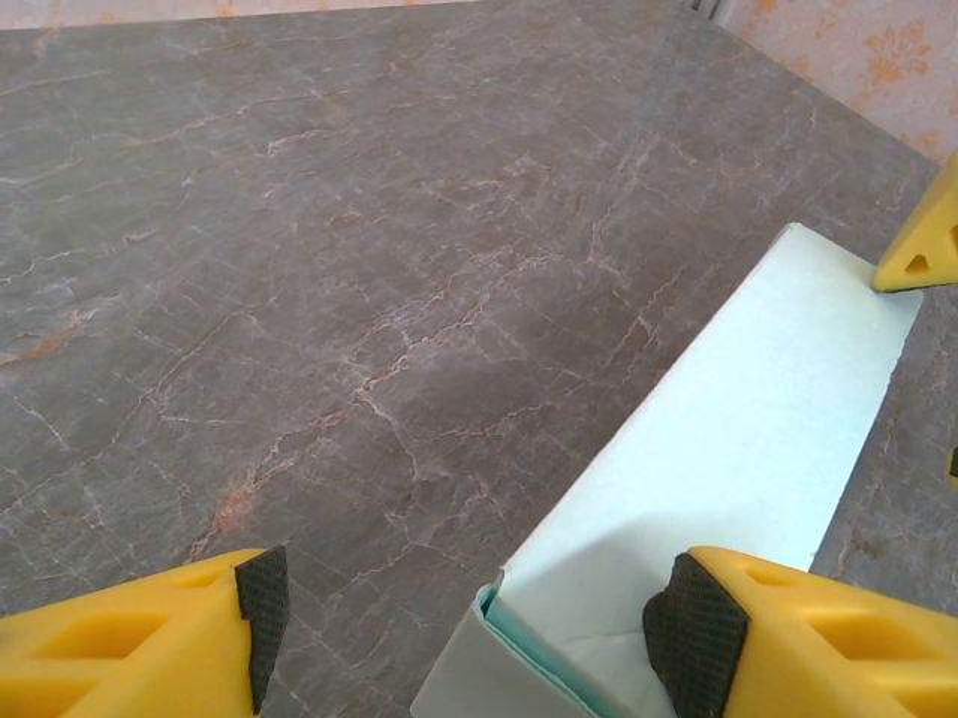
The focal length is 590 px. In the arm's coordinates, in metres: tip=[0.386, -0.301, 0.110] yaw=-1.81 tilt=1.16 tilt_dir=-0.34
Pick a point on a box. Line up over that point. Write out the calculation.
Box: pixel (719, 449)
Where the gripper would land: (479, 578)
Error right in the image ≈ 0.048 m
Error up in the image ≈ 0.027 m
Image right, in the arm's axes = (cos(yaw), sin(yaw)) = (cos(-1.81), sin(-1.81)) = (-0.237, -0.972)
Image up, in the arm's axes = (-sin(yaw), cos(yaw)) = (0.972, -0.237)
Move = error right × image right + error up × image up = 0.048 × (-0.237, -0.972) + 0.027 × (0.972, -0.237) = (0.015, -0.053) m
New position = tip + move = (0.386, -0.301) + (0.015, -0.053) = (0.401, -0.354) m
Distance to move = √(0.015² + (-0.053)²) = 0.055 m
Already lined up (within 0.02 m)? 0.055 ≥ 0.02, so no
